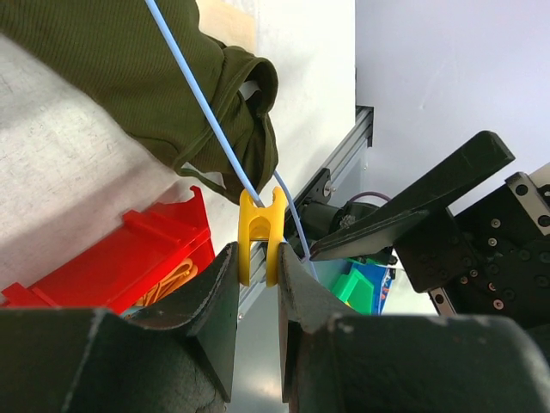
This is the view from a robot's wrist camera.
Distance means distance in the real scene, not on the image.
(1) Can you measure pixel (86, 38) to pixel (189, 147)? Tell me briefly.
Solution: Around 9.0 cm.
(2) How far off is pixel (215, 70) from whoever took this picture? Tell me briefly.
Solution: The camera is 27.7 cm from pixel (215, 70).
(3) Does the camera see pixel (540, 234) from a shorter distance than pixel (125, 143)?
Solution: Yes
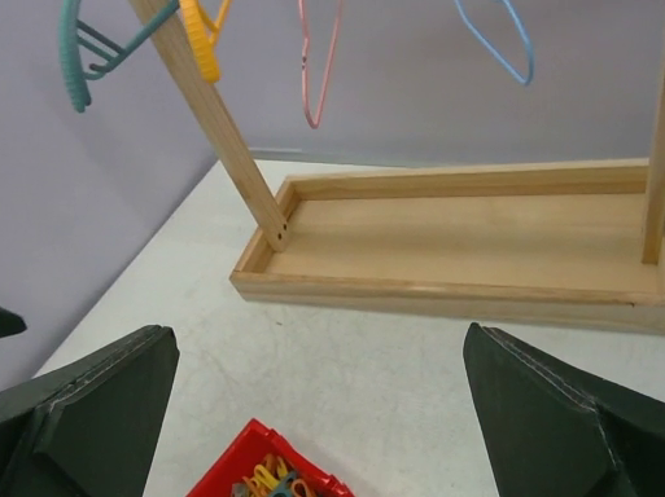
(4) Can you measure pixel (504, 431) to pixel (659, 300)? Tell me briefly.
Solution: Around 49.3 cm.
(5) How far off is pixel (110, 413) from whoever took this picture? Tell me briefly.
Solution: The camera is 10.7 cm from pixel (110, 413).
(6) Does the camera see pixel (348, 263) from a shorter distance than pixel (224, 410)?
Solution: No
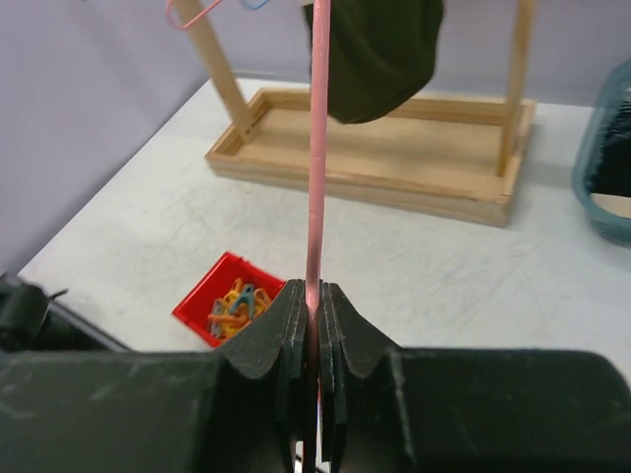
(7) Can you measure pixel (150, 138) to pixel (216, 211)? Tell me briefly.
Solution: Around 38.9 cm.
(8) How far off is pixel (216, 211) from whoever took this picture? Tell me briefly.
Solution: The camera is 75.2 cm from pixel (216, 211).
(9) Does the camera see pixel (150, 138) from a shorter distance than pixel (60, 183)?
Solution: No
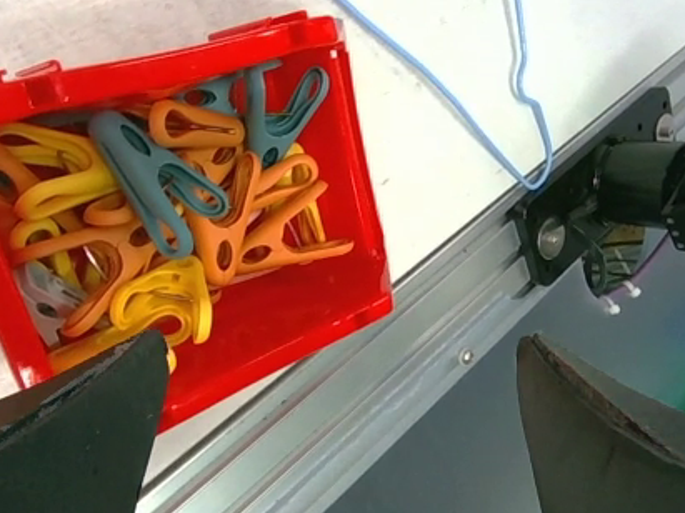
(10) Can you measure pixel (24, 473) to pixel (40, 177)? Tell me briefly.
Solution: Around 18.2 cm.
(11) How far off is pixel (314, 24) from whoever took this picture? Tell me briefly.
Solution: The camera is 23.4 cm from pixel (314, 24).
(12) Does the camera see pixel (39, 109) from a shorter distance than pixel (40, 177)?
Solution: Yes
